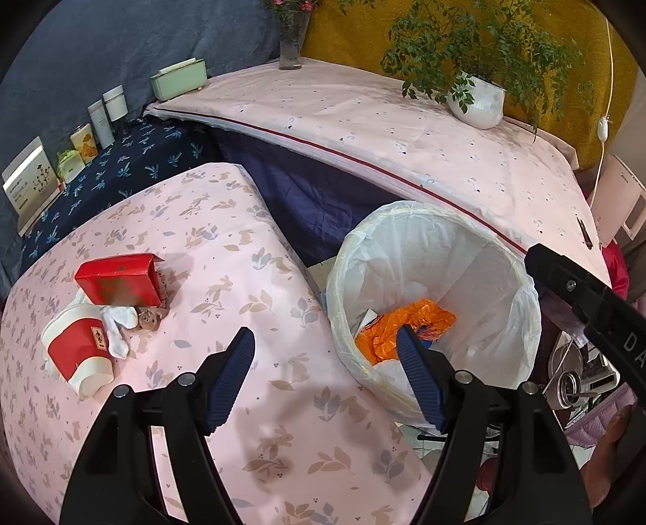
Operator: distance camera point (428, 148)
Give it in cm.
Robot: 36.9
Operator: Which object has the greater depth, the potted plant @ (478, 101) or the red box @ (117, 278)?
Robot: potted plant
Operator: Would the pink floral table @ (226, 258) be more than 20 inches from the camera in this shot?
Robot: No
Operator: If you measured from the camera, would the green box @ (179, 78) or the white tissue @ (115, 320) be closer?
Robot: white tissue
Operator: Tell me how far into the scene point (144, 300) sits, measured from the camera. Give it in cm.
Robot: 19.2
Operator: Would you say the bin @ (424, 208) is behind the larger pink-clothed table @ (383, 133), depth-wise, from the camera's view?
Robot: No
